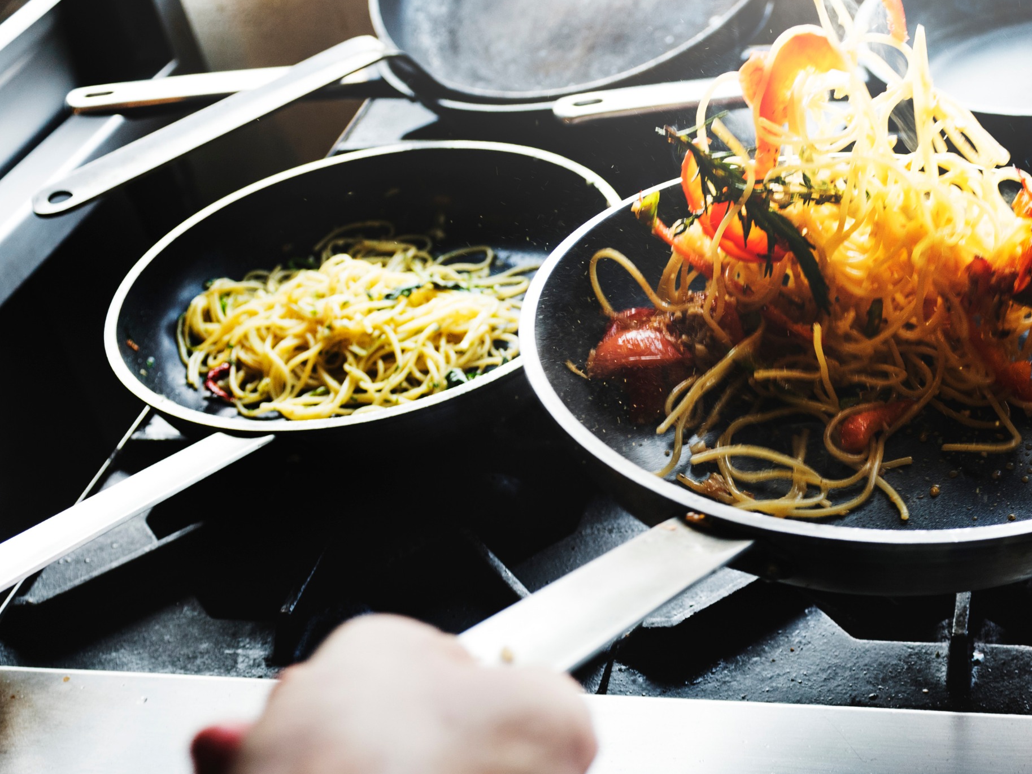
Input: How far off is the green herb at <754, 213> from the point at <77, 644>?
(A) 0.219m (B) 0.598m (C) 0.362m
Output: (C) 0.362m
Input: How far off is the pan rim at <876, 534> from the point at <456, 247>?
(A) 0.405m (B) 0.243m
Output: (A) 0.405m
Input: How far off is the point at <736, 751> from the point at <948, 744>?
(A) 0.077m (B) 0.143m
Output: (A) 0.077m
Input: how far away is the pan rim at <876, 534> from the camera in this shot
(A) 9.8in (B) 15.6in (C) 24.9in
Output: (B) 15.6in
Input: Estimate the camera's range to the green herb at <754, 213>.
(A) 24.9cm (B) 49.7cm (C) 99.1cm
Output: (B) 49.7cm
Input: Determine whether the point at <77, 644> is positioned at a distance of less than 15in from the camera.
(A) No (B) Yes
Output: (A) No
